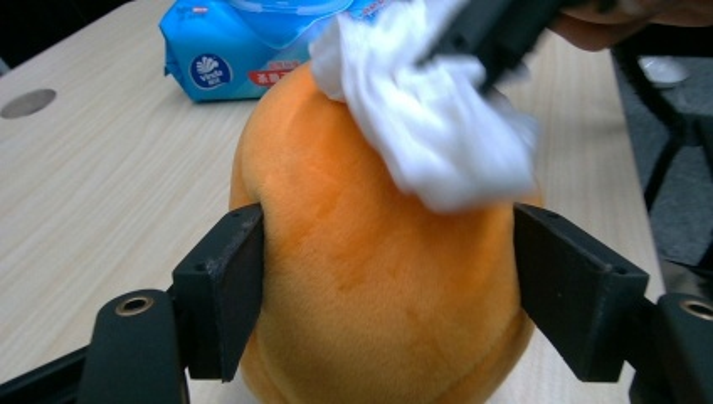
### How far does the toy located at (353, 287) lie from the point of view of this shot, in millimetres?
77 millimetres

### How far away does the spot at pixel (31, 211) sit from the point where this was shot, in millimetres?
252 millimetres

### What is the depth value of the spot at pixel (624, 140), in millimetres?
242 millimetres

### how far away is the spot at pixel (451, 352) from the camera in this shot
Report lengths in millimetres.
78 millimetres

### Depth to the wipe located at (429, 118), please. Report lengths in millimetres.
69 millimetres

